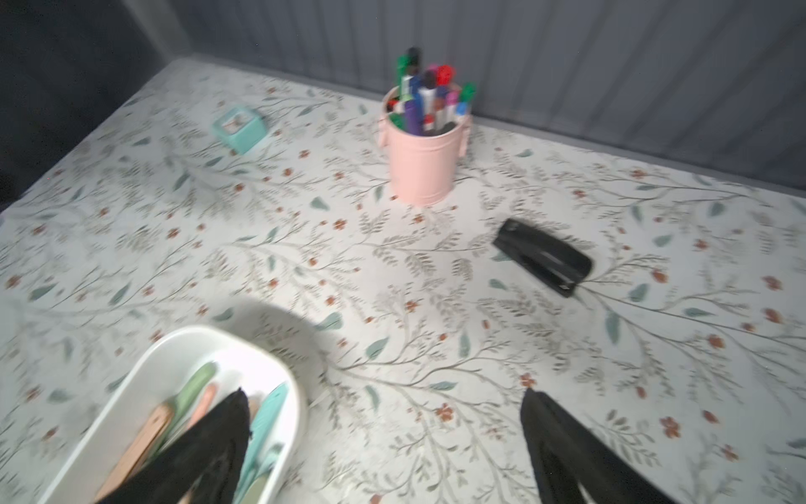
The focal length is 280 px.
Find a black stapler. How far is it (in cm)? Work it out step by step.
Location: (561, 266)
Edge pixels: (529, 272), (554, 237)
Apparent size = sqrt((554 - 529)^2 + (272 - 237)^2) = 43 px
Physical size ≈ 4.8 cm
Distance = focal length * physical size / apparent size = 280 * 4.8 / 43 = 31.3 cm
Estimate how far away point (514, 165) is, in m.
0.430
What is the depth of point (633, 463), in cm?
26.0
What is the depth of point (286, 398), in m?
0.294
